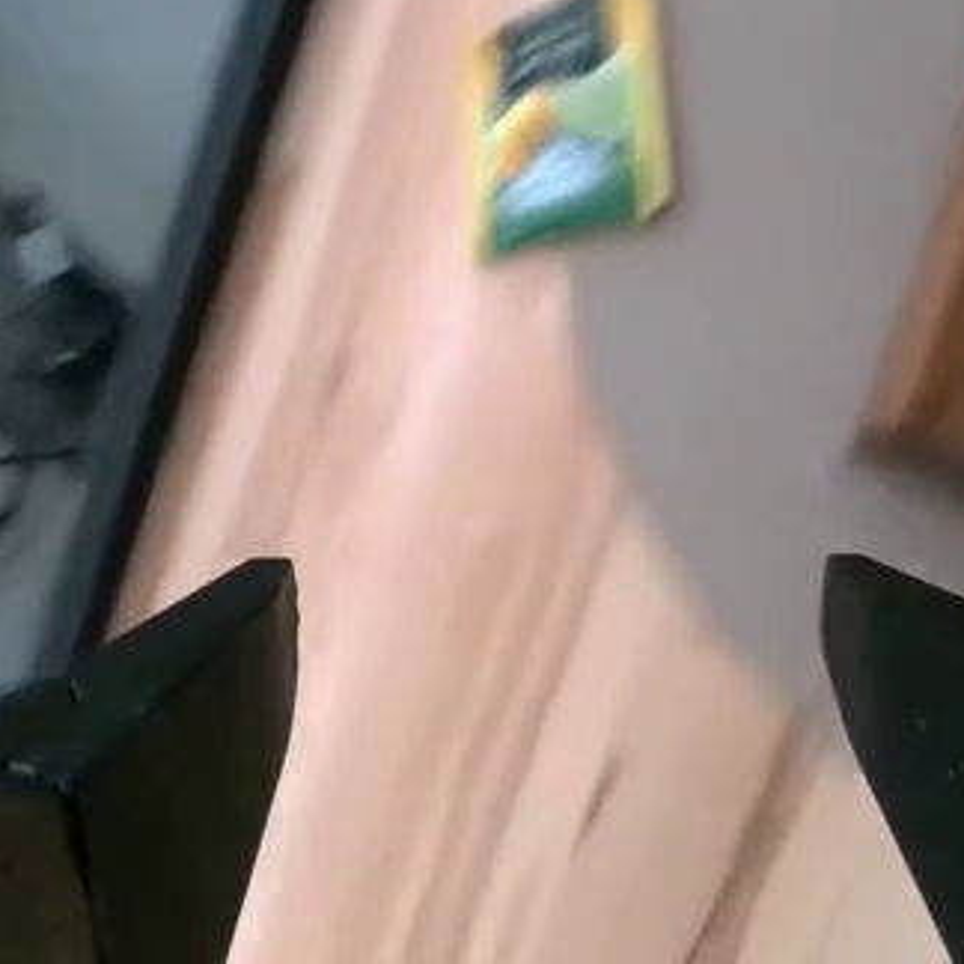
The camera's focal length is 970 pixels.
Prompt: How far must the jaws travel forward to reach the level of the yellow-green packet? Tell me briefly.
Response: 208 millimeters from the fingertips.

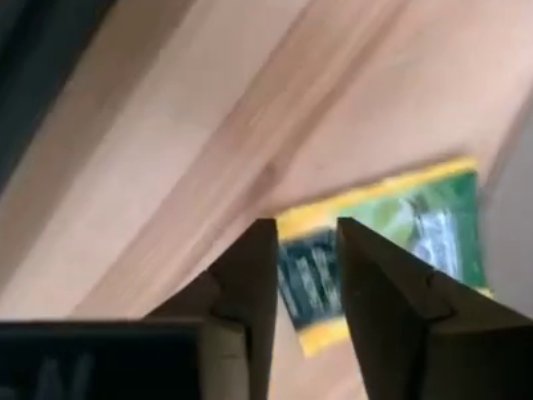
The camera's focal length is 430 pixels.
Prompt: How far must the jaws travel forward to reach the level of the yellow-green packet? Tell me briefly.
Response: 34 millimeters from the fingertips.

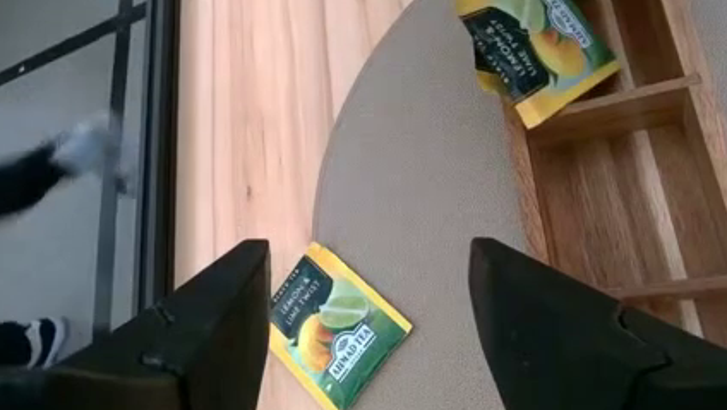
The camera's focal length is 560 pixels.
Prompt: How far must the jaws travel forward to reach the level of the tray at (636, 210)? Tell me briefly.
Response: 130 millimeters from the fingertips.

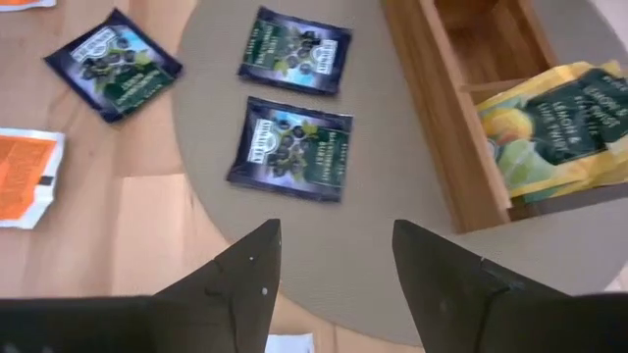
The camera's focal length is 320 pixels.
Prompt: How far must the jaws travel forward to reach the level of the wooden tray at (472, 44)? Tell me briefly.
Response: 175 millimeters from the fingertips.

